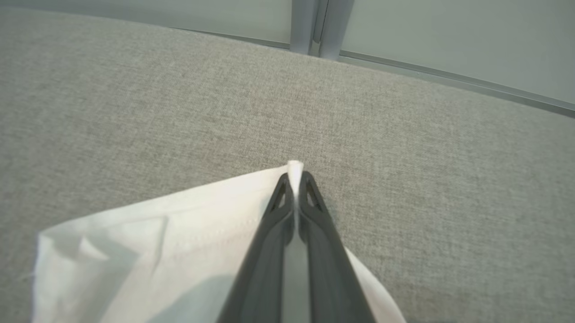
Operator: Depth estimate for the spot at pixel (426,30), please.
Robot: 12.6 inches.
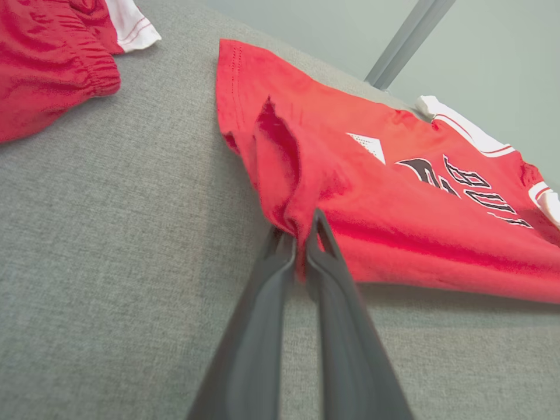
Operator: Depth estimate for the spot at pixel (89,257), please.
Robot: 4.8 inches.
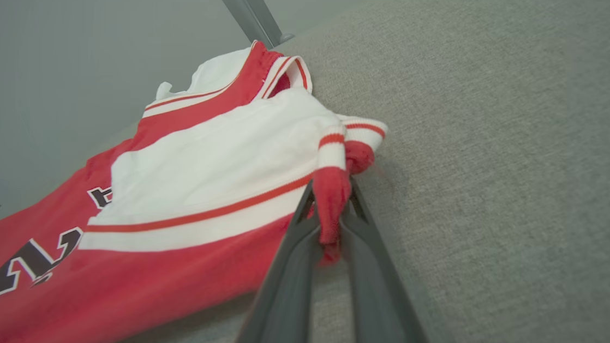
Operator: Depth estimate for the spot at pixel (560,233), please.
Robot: 3.8 inches.
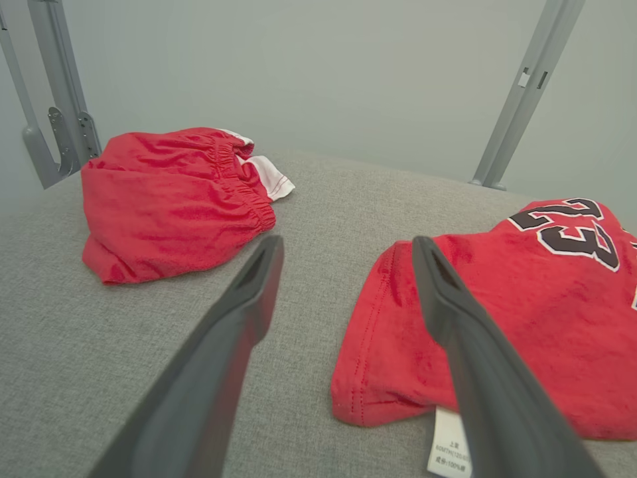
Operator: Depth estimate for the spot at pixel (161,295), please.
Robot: 8.8 inches.
